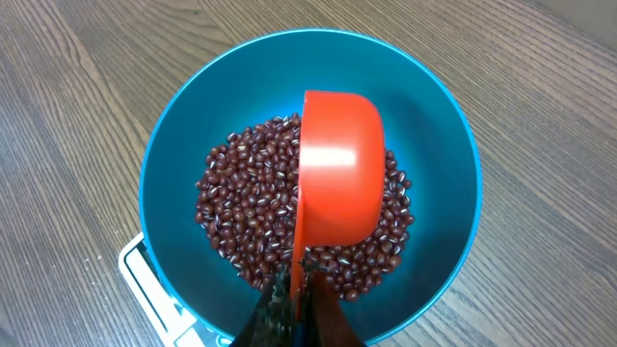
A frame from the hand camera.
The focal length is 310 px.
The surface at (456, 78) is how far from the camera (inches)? 11.0 inches
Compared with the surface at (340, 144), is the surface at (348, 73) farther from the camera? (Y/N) Y
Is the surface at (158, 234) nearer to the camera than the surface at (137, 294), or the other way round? the surface at (158, 234)
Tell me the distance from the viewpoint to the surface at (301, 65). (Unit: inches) 7.8 inches
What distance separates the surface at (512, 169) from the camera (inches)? 9.8 inches
